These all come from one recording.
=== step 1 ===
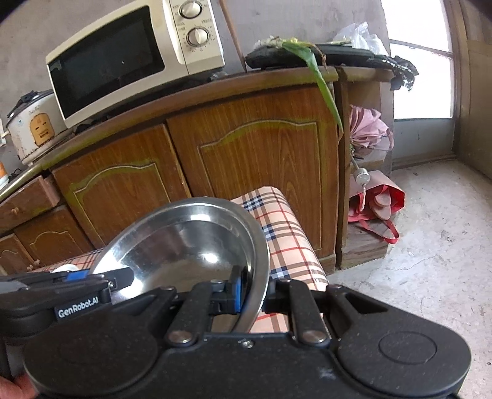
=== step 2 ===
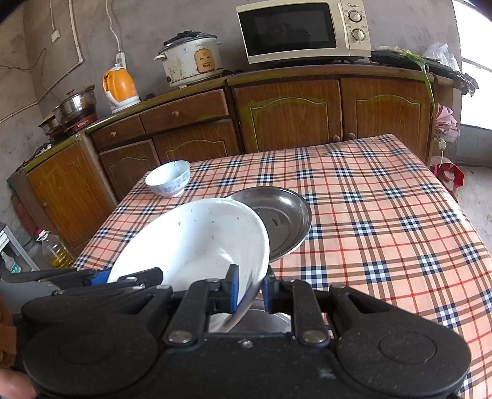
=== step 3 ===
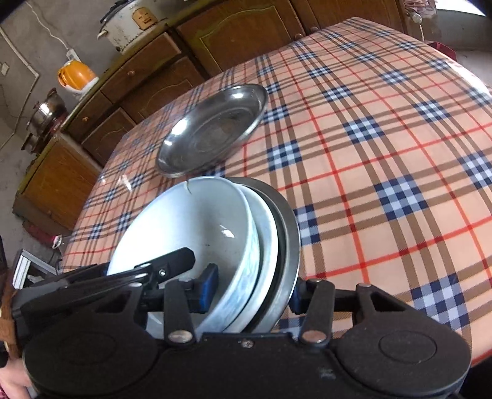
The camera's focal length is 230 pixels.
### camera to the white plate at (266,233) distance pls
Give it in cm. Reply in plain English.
The distance from the camera to the white plate at (266,233) is 12.6 cm.

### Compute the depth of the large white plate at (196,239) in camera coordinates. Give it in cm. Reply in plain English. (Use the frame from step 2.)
The range from the camera to the large white plate at (196,239) is 20.9 cm.

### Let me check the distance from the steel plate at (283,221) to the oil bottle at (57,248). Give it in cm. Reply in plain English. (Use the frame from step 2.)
Going straight from the steel plate at (283,221) to the oil bottle at (57,248) covers 129.4 cm.

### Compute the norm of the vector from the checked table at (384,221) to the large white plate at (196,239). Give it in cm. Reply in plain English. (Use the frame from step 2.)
distance from the checked table at (384,221) to the large white plate at (196,239) is roughly 35.4 cm

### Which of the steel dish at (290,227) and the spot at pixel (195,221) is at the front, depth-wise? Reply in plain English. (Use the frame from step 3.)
Comparing the steel dish at (290,227) with the spot at pixel (195,221), the nearer to the camera is the steel dish at (290,227).

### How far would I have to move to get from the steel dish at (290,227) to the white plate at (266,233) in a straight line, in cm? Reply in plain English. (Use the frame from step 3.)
The straight-line distance between the steel dish at (290,227) and the white plate at (266,233) is 1.5 cm.

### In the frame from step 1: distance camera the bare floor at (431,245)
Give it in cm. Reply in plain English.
The estimated depth of the bare floor at (431,245) from the camera is 76.7 cm.

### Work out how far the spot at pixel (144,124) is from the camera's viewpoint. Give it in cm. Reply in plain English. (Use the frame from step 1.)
The spot at pixel (144,124) sits 43.6 cm from the camera.

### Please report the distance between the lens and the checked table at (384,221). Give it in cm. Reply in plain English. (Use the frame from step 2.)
From where the picture was taken, the checked table at (384,221) is about 38.2 cm away.

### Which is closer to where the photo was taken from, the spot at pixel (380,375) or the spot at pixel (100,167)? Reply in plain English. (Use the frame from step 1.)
Looking at the spot at pixel (380,375) and the spot at pixel (100,167), what sits nearer the lens is the spot at pixel (380,375).

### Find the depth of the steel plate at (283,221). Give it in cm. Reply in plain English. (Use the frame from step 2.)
The distance from the camera to the steel plate at (283,221) is 43.4 cm.

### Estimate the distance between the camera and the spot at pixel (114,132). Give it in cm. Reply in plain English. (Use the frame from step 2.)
Seen from the camera, the spot at pixel (114,132) lies at a depth of 89.7 cm.

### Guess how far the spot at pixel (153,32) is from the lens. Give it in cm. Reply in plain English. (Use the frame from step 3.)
The estimated depth of the spot at pixel (153,32) from the camera is 55.2 cm.

